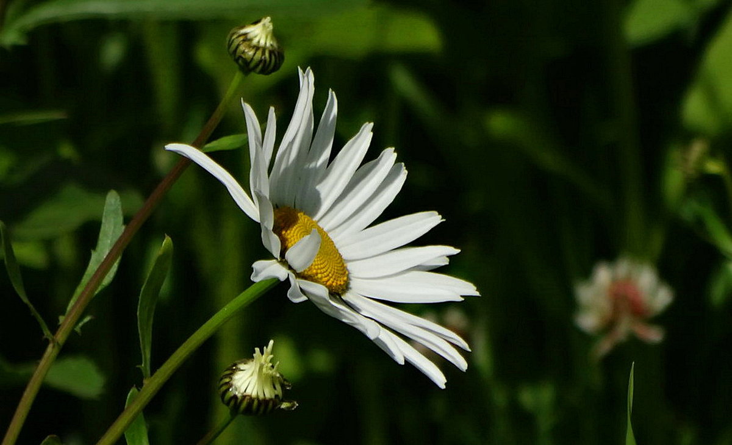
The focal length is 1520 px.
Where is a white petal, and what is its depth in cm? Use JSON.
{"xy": [293, 148], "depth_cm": 20.4}
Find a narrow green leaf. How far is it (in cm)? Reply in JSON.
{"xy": [150, 301], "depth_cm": 19.0}
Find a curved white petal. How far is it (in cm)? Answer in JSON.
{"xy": [318, 157], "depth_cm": 21.1}
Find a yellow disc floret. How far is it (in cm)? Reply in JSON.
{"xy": [325, 256], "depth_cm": 20.4}
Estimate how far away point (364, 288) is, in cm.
20.8
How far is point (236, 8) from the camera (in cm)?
26.0
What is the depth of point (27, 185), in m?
0.276
